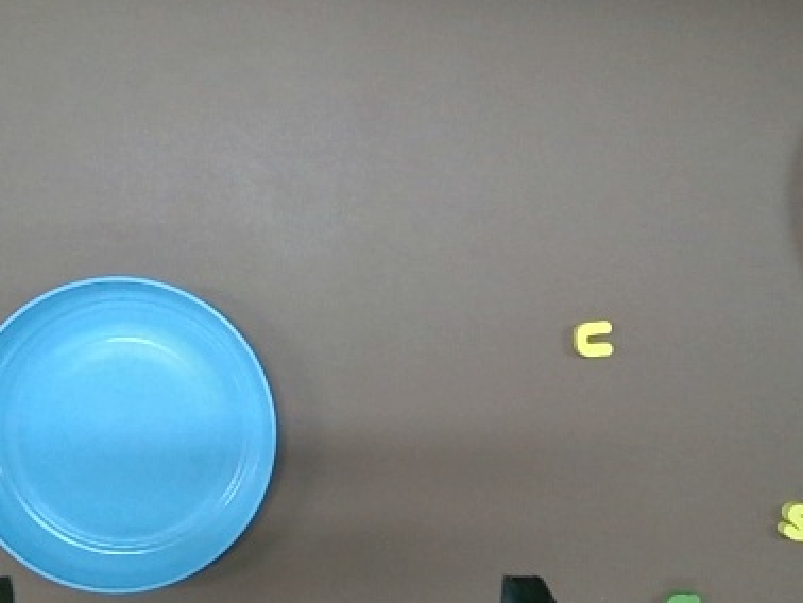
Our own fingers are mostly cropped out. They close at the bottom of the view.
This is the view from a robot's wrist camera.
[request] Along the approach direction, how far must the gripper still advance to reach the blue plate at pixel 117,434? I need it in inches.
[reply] 14.2 in in the pointing direction.
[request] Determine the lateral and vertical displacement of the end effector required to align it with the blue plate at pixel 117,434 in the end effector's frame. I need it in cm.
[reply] Move 11.6 cm left and 6.7 cm down.
